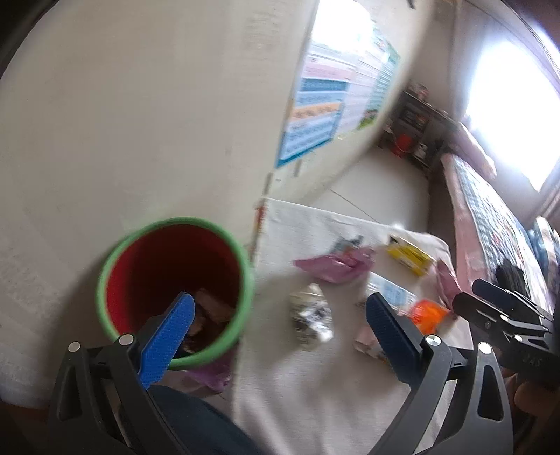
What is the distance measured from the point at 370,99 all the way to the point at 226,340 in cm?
127.0

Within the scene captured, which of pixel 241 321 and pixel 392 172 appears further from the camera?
pixel 392 172

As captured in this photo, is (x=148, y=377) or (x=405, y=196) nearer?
(x=148, y=377)

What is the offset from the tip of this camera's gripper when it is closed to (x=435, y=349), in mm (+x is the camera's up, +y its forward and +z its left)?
(-7, -75, -58)

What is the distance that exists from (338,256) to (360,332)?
0.446ft

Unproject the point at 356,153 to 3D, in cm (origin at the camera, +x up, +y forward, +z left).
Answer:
(61.0, 143.5, -56.0)

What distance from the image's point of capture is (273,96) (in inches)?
15.87

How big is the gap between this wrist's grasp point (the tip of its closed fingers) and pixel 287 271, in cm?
22.7

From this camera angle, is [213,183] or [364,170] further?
[364,170]

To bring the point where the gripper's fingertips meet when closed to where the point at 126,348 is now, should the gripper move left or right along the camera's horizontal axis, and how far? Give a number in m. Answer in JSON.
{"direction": "left", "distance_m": 0.056}

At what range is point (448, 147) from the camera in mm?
1538

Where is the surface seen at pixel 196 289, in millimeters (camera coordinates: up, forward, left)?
(-124, 457, 192)

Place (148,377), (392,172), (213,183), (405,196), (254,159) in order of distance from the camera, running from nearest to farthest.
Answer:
(148,377), (213,183), (254,159), (405,196), (392,172)

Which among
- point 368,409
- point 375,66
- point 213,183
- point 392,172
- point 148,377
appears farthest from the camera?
point 392,172

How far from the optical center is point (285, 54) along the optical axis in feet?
1.071

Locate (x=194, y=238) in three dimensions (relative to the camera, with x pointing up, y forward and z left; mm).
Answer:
(-5, 360, 152)

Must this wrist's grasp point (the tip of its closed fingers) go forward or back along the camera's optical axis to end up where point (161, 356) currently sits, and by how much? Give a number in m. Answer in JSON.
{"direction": "back", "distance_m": 0.062}

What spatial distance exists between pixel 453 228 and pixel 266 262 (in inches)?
39.12

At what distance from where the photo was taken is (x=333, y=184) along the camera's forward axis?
132.5 cm

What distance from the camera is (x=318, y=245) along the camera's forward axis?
0.406 meters

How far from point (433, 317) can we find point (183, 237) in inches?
17.46

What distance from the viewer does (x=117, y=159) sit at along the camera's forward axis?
0.219 metres

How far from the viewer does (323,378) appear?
0.838 feet

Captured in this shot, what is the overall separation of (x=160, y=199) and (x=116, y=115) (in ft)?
0.599

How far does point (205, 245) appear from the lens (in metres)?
0.365

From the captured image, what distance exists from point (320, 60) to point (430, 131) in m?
2.193

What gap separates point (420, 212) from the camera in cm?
141.6
